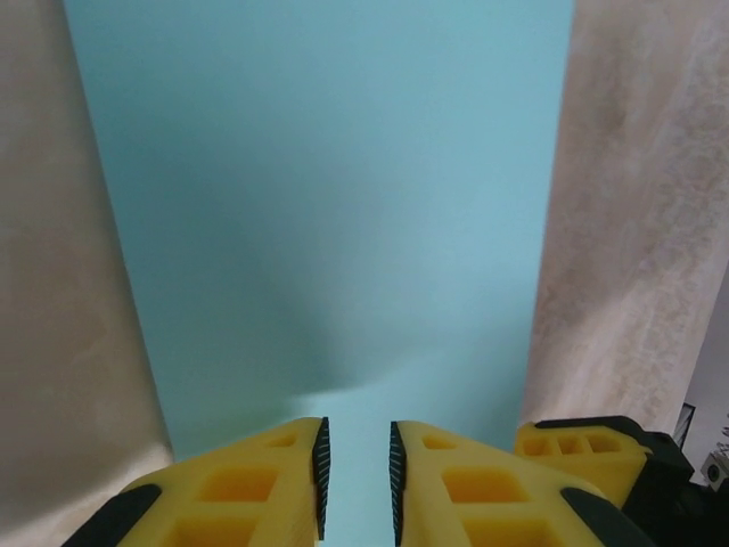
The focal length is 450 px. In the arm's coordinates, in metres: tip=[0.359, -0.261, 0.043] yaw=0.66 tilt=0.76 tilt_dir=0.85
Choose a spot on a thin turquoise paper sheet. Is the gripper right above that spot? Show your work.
Thin turquoise paper sheet: pixel (327, 168)
Where the gripper would land: (300, 398)
Gap right in the picture ≈ 0.010 m
Gap up in the picture ≈ 0.053 m
Picture right, in the arm's axes = (cos(yaw), sin(yaw)) = (cos(0.66), sin(0.66)) = (0.790, 0.613)
Picture up, in the arm's axes = (-sin(yaw), cos(yaw)) = (-0.613, 0.790)
Move = gap right × picture right + gap up × picture up = 0.010 × (0.790, 0.613) + 0.053 × (-0.613, 0.790) = (-0.025, 0.048) m
Goal = tip + move = (0.359, -0.261) + (-0.025, 0.048) = (0.334, -0.213) m
Length of the move = √((-0.025)² + 0.048²) = 0.054 m
Lined up (within 0.02 m)? 0.054 ≥ 0.02, so no
